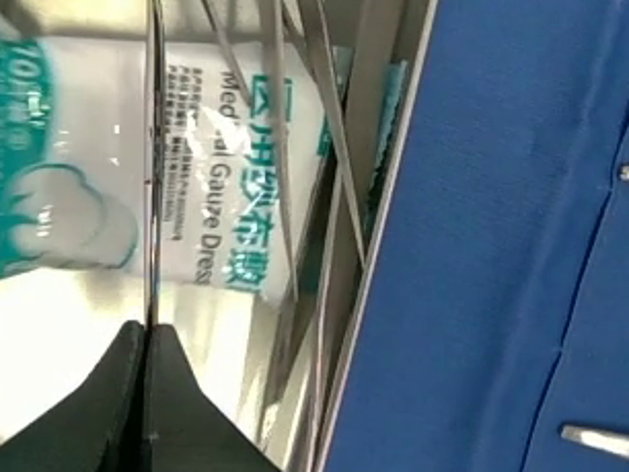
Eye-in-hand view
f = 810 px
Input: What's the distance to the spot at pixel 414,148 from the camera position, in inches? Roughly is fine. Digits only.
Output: 8
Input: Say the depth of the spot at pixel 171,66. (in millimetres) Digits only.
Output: 164
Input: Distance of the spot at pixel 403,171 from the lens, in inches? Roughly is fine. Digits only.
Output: 8
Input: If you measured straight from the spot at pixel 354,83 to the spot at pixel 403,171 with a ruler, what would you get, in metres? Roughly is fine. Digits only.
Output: 0.03
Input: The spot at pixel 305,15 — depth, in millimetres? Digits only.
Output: 179
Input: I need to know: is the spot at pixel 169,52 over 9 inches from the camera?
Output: Nope
